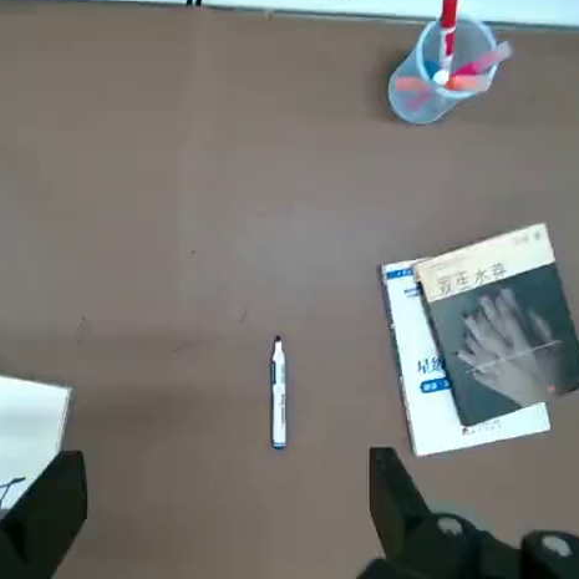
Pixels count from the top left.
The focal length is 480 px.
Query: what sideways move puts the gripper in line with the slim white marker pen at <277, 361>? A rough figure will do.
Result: Taken left-right from the claw, the slim white marker pen at <277, 361> is located 3cm right.
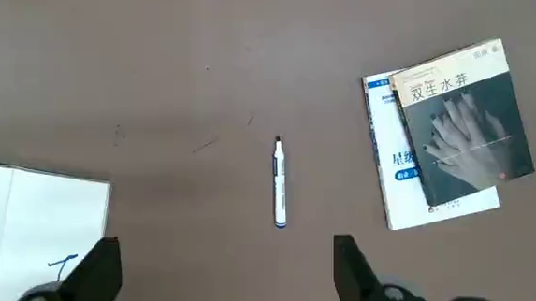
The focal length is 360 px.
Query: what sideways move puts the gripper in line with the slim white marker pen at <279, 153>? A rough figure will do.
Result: Taken left-right from the claw, the slim white marker pen at <279, 153> is located 5cm right.
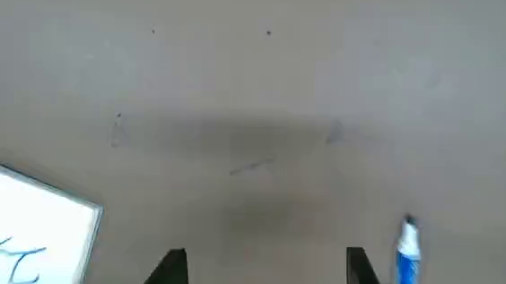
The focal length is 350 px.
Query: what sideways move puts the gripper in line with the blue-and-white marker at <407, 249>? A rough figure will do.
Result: Taken left-right from the claw, the blue-and-white marker at <407, 249> is located 11cm right.
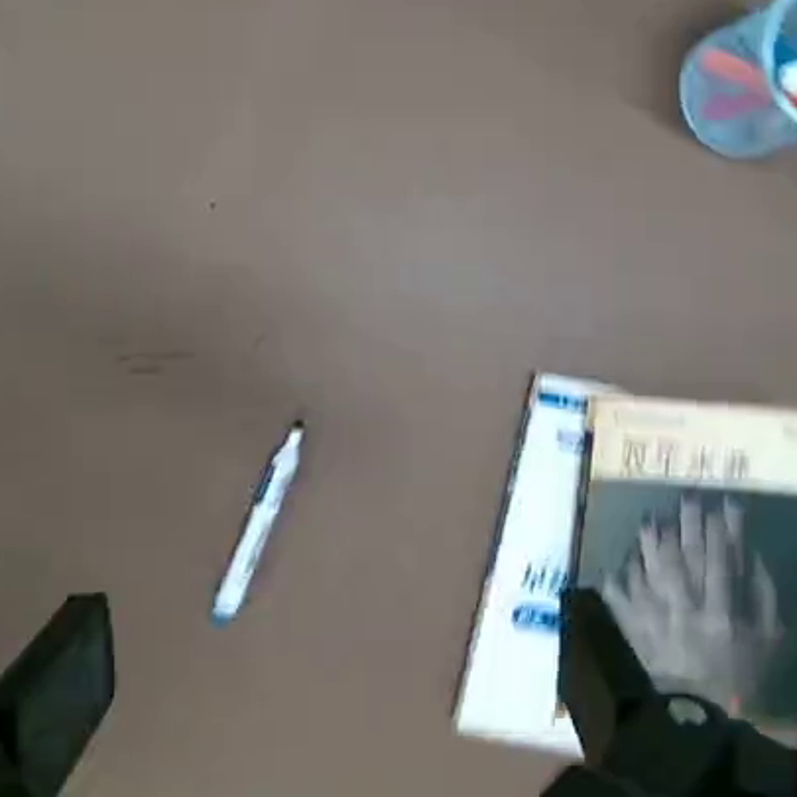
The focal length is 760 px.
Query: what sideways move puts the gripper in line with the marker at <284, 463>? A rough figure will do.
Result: Taken left-right from the claw, the marker at <284, 463> is located 6cm left.
